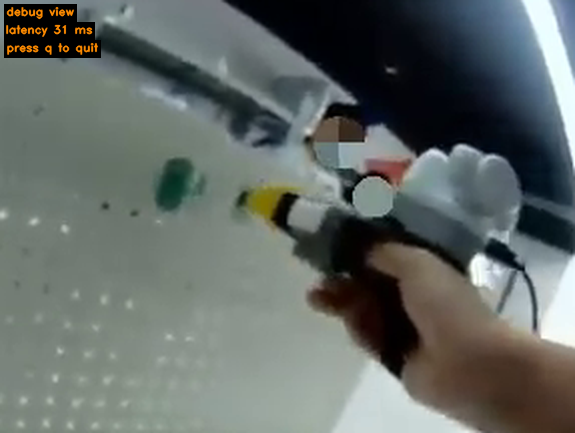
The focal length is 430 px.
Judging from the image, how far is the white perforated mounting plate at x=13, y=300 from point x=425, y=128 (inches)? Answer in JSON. {"result_in": 169.6}
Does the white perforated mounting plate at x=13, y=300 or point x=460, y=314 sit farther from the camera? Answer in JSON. {"result": "white perforated mounting plate at x=13, y=300"}
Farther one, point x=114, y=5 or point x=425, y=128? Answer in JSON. {"result": "point x=425, y=128"}
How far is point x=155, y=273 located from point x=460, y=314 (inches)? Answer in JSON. {"result_in": 10.0}
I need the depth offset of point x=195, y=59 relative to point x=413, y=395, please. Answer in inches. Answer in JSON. {"result_in": 83.4}
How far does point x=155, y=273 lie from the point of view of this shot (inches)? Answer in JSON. {"result_in": 14.0}
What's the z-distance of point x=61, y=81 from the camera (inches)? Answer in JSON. {"result_in": 10.5}
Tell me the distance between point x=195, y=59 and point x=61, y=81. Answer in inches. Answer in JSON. {"result_in": 89.1}
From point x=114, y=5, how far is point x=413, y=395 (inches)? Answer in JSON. {"result_in": 93.2}
